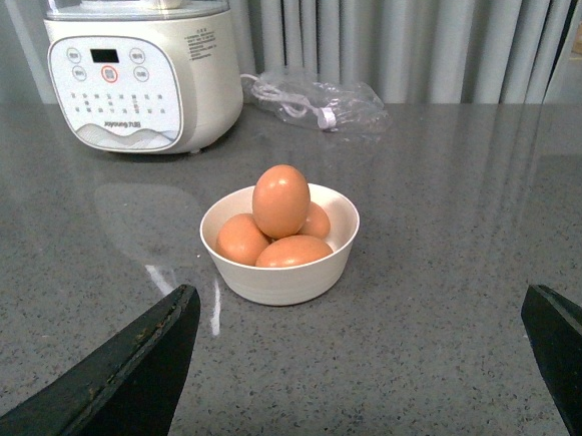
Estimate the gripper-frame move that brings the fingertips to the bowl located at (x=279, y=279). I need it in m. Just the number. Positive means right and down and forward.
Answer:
(-0.03, 0.10, 0.12)
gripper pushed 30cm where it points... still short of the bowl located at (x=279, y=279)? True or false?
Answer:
False.
